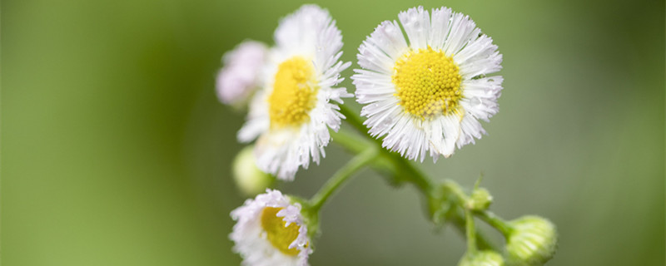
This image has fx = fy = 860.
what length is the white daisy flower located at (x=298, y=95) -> 21mm
